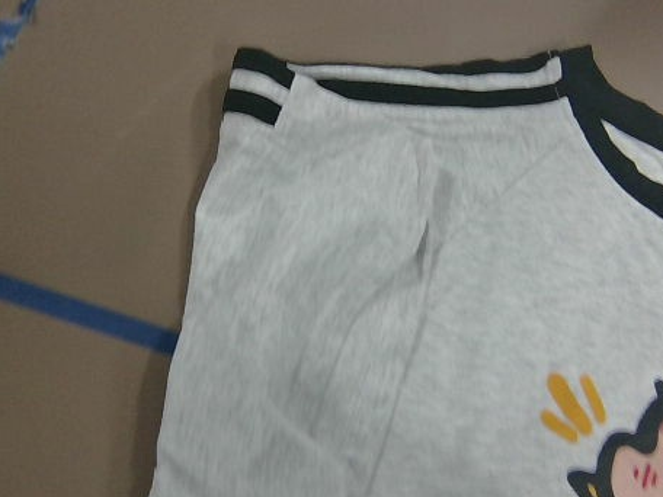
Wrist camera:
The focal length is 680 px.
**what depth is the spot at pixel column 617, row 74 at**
approximately 42.0 centimeters

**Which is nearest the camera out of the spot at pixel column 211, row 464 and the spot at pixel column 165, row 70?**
the spot at pixel column 211, row 464

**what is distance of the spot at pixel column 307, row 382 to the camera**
approximately 30.0 centimeters

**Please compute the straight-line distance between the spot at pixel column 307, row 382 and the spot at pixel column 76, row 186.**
approximately 13.5 centimeters

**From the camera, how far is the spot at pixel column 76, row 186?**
approximately 30.1 centimeters

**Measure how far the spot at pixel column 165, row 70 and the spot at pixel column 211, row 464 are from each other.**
approximately 18.7 centimeters

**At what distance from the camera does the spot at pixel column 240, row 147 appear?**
approximately 31.6 centimeters

